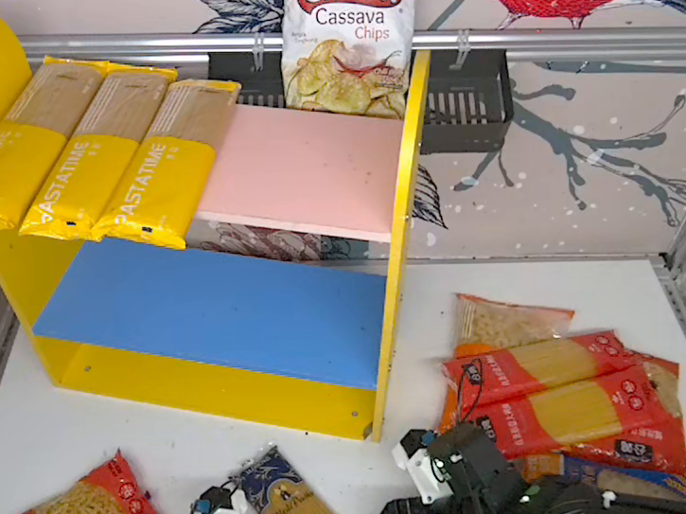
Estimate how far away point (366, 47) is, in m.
0.879
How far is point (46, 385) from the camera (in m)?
1.073
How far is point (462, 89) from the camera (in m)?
0.966
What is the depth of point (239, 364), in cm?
89.9
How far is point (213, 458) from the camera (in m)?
0.979
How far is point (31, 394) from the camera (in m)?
1.064
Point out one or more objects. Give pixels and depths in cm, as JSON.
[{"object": "yellow pink blue shelf", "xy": [282, 303], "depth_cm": 99.0}, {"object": "orange macaroni bag", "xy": [482, 327], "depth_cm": 108.1}]
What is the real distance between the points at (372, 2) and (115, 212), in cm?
43.3
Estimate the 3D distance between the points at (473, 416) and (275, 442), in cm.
28.5
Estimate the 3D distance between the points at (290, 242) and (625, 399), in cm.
61.8
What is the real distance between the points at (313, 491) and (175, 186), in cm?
46.2
